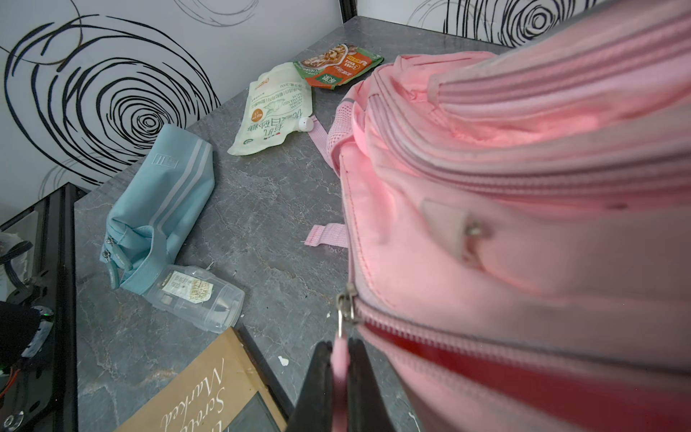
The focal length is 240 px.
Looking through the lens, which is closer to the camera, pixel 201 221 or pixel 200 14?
pixel 201 221

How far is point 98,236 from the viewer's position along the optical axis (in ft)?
1.226

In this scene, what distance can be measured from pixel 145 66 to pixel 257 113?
0.780ft

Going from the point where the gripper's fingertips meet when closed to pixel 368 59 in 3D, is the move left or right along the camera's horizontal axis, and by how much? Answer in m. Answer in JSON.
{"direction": "right", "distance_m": 0.056}

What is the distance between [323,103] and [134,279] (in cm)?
35.4

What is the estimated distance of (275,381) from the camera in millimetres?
213

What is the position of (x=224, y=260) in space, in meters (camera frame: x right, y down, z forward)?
(-0.138, 0.053, 0.294)

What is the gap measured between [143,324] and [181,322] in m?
0.050

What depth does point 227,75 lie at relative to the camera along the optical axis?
0.547 metres

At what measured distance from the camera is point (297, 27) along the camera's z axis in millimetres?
587

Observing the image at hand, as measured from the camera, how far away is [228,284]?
26.2 centimetres

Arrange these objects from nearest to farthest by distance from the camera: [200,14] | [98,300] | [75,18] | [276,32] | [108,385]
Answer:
[108,385] < [98,300] < [75,18] < [200,14] < [276,32]

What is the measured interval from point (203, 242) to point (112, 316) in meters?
0.128

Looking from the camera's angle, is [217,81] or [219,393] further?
[217,81]

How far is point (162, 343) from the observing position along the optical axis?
0.256 metres

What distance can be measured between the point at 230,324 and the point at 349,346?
0.657 feet

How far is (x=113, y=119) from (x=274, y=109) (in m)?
0.327

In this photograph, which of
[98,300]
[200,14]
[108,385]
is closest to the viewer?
[108,385]

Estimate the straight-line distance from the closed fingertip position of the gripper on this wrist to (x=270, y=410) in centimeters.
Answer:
14.6

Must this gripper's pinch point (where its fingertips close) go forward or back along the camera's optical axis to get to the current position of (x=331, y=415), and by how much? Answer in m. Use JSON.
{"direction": "back", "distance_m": 0.033}

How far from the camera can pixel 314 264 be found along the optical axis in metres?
0.264

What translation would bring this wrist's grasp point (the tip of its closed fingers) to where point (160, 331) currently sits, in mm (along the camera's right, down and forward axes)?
(-192, 70, 169)

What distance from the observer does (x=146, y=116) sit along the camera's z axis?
0.497 meters

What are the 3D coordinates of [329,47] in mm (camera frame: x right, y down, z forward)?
(-18, -344, 532)

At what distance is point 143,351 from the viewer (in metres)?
0.256

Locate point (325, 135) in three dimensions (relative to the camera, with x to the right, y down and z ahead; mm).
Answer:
(-20, -114, 375)
